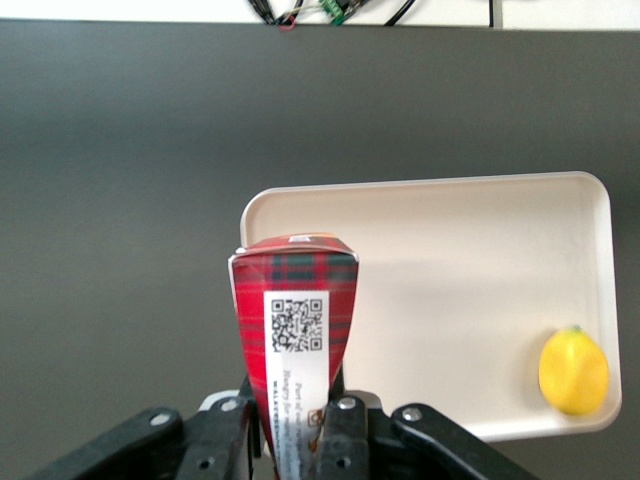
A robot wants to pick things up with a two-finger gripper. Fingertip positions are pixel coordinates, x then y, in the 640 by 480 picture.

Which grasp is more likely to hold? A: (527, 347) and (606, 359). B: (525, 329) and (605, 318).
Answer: A

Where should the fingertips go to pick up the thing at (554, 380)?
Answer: [[547, 410], [589, 332]]

